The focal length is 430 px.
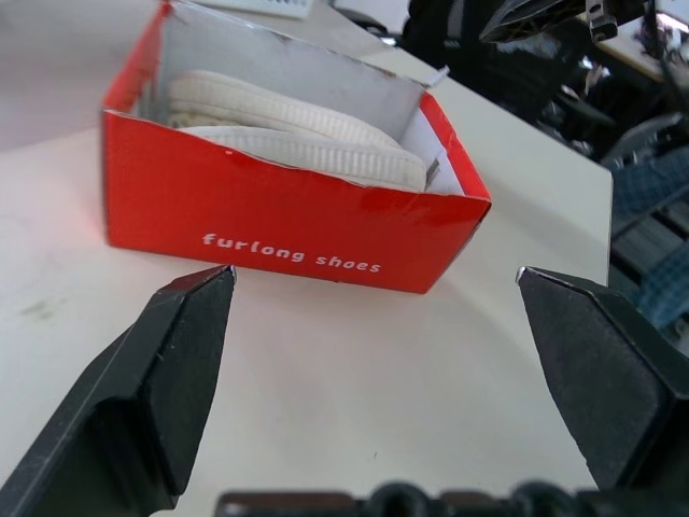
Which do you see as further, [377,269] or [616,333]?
[377,269]

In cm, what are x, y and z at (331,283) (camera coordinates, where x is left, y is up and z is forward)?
(0.7, -1.4, 24.0)

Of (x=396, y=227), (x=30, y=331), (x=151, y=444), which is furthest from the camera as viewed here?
(x=396, y=227)

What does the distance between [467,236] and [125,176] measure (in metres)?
0.17

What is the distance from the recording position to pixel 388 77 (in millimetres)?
293

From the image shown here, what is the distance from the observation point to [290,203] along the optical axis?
0.20 m

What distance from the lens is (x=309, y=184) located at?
18.9 centimetres

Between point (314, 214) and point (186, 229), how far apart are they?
2.40 inches

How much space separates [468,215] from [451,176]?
0.05m

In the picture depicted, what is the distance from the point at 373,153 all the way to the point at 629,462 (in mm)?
183

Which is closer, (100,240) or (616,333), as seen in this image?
(616,333)

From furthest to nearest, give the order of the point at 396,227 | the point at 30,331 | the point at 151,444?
the point at 396,227
the point at 30,331
the point at 151,444

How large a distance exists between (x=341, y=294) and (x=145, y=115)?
14.1 centimetres

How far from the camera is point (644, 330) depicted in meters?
0.07

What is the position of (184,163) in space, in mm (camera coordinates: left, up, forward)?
(66, 40, 176)

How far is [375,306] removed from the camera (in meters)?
0.24

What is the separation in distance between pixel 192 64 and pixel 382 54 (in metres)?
0.41

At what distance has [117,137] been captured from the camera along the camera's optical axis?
6.52 inches

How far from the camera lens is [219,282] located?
0.09 metres

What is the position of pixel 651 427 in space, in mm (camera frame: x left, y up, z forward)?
(-45, -25, 61)

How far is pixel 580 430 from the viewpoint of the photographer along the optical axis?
79 millimetres

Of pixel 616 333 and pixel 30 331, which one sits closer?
pixel 616 333

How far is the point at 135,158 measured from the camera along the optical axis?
0.17m
